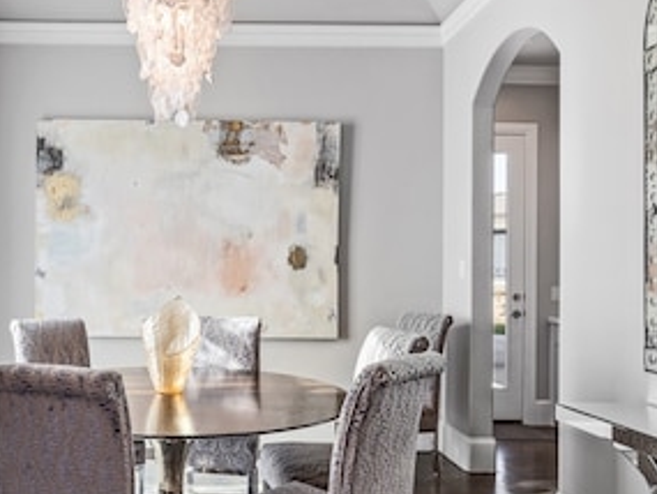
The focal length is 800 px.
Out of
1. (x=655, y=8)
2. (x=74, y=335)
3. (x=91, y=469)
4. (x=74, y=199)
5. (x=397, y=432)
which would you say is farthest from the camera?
(x=74, y=199)

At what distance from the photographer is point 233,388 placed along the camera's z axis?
3.04 metres

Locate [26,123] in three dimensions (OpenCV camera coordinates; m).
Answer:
(-1.98, -0.81, 5.01)

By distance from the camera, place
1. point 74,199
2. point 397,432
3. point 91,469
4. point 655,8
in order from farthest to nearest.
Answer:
1. point 74,199
2. point 655,8
3. point 397,432
4. point 91,469

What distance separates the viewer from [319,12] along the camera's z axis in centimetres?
529

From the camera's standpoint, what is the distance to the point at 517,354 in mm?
6599

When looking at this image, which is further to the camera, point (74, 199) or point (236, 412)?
point (74, 199)

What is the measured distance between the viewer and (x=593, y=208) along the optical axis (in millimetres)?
3574

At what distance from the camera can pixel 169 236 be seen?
5.07m

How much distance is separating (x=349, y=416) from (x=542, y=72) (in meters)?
5.01

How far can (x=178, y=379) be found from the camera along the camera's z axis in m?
2.87

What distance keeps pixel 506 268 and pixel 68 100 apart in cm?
365

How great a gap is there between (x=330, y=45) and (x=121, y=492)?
4.07 m

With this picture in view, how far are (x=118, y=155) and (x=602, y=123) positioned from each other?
2.89 meters

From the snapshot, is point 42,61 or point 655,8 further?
point 42,61

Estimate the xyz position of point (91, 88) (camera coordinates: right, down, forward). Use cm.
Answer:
(-156, -104, 510)

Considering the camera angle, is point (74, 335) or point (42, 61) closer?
point (74, 335)

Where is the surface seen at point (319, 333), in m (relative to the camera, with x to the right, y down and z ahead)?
(-0.08, 0.57, 5.22)

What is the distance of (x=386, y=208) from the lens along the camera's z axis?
541cm

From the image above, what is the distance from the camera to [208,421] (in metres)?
2.35

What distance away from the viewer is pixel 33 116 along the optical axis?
502 cm

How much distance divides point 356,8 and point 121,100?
1.64 m

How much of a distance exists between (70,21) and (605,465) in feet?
13.1
